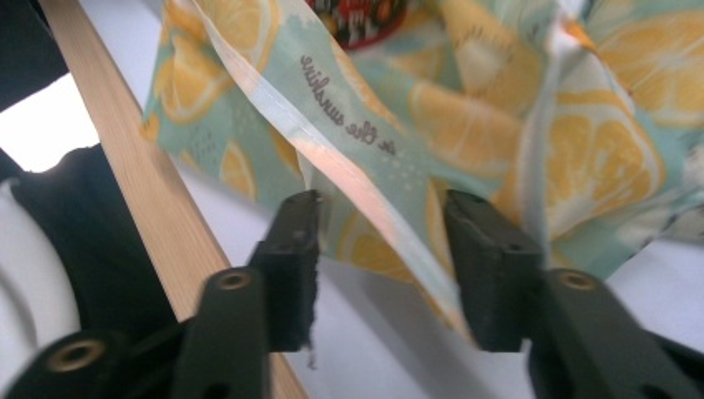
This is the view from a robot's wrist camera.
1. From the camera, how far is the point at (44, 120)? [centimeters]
That's 106 cm.
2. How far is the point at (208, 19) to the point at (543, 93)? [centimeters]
Best guess: 10 cm.
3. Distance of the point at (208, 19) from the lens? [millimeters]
The depth is 112 mm.
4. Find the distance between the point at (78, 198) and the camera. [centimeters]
The point at (78, 198) sits about 30 cm away.
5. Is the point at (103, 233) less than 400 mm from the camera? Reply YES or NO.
YES
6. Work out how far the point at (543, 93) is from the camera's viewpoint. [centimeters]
Approximately 9 cm.
